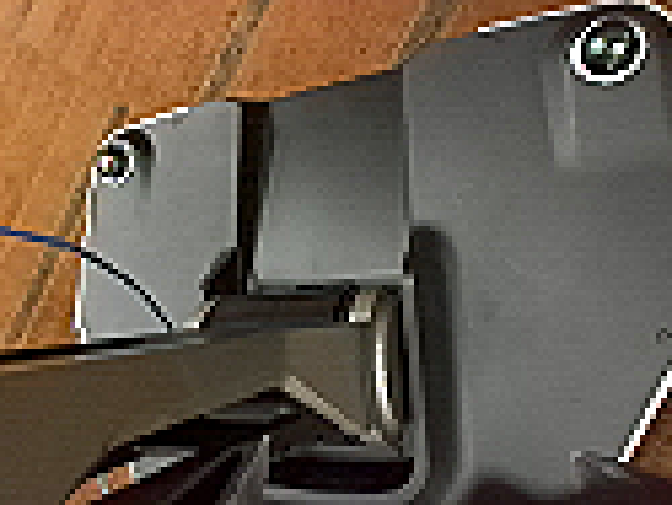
Question: How far away from the viewer does the surface at (110, 153) sit? [cm] Answer in a sentence.
Answer: The distance from the camera to the surface at (110, 153) is 58.9 centimetres.

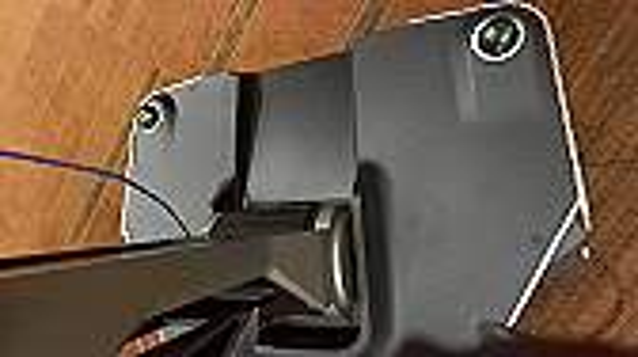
Question: How far away from the viewer does the surface at (400, 51) sit? [cm] Answer in a sentence.
Answer: The distance from the camera to the surface at (400, 51) is 43.2 centimetres.

